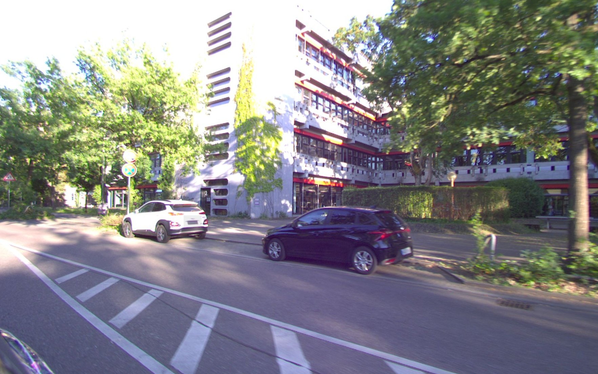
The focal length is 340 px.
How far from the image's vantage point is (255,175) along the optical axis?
24263 millimetres

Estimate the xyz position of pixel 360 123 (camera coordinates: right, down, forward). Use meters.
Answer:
(7.98, -8.04, 44.06)

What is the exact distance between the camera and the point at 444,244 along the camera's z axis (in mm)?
11956

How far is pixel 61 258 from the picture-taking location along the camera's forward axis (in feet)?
27.4

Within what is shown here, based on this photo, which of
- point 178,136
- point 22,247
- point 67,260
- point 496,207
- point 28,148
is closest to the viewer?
point 67,260

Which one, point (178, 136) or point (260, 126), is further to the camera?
point (260, 126)

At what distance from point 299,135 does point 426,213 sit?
51.7 feet

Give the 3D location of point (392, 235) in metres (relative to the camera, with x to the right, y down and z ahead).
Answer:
(2.00, 1.01, 7.25)

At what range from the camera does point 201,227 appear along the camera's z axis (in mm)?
12821

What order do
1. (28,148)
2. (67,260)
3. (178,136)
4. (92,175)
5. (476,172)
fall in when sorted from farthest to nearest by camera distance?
(476,172) → (92,175) → (28,148) → (178,136) → (67,260)

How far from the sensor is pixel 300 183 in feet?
98.9

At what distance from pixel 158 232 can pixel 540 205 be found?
26.6 metres

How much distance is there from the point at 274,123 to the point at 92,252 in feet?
59.8

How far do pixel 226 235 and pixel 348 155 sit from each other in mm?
32566

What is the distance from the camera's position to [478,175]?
34665mm

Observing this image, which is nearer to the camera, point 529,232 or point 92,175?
point 529,232

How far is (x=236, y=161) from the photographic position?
81.9ft

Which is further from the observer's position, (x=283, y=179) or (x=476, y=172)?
(x=476, y=172)

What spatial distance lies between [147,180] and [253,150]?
462 inches

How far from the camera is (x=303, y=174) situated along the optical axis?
29.2 m

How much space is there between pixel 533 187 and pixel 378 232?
24193mm

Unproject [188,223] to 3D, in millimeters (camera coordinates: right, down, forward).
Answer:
(-4098, 1316, 12479)

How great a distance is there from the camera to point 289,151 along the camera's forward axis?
2754cm
